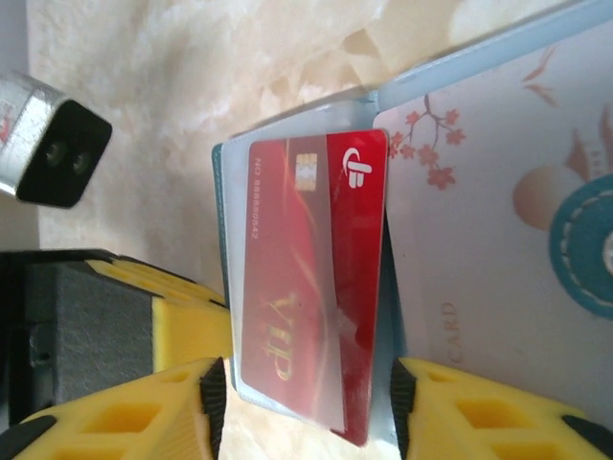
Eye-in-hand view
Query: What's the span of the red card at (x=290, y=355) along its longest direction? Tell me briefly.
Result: End to end, the red card at (x=290, y=355) spans about 8.5 centimetres.
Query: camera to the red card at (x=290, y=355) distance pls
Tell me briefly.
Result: In camera coordinates, the red card at (x=290, y=355) has a depth of 11.8 centimetres.
